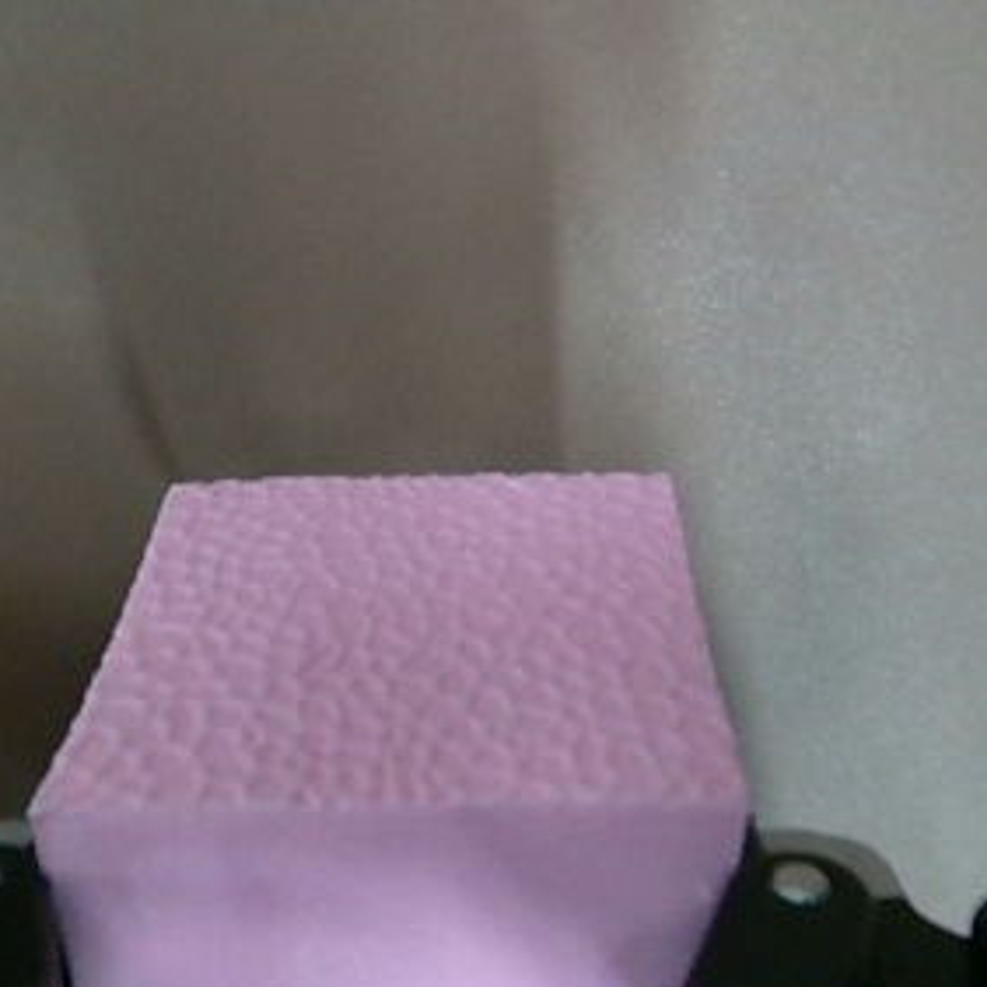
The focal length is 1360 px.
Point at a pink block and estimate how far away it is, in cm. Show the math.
Pixel: (390, 813)
Edges: (36, 798), (743, 798)
Size in pixels = 743 - 36 = 707 px
Actual size ~ 5.9 cm
Distance = focal length * actual size / size in pixels = 1360 * 5.9 / 707 = 11.3 cm
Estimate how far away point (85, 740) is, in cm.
11.8
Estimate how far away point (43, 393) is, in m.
0.224
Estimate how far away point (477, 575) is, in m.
0.142
